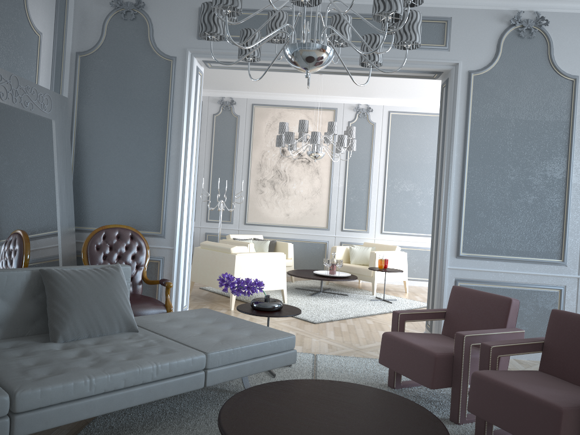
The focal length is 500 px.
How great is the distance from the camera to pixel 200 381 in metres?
2.22

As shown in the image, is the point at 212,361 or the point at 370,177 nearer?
the point at 212,361

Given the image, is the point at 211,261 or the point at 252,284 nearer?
the point at 252,284

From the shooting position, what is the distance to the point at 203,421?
2.37 metres

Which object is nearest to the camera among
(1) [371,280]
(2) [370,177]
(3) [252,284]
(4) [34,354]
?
(4) [34,354]

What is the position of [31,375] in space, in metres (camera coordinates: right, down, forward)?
(-0.94, 0.61, 1.84)

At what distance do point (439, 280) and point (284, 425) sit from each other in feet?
7.74

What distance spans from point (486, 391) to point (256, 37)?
6.49 ft

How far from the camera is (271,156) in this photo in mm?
7606

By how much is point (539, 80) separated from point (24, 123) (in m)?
3.73

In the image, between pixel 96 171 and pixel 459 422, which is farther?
pixel 96 171

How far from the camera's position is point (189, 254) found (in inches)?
166

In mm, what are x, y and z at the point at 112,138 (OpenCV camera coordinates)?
(-1424, -563, 4028)

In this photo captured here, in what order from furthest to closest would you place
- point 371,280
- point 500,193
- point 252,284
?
point 371,280, point 500,193, point 252,284

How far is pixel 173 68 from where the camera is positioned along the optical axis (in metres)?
3.98

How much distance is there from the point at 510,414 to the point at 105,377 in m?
1.62

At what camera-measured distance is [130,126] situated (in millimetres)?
4017

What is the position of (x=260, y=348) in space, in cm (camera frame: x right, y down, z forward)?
(-14, 69, 249)

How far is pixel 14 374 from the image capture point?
1831 millimetres

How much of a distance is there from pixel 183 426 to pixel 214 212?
5.48 m

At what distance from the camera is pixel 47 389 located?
174cm

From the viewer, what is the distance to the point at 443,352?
8.40ft

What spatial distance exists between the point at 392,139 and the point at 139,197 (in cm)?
453
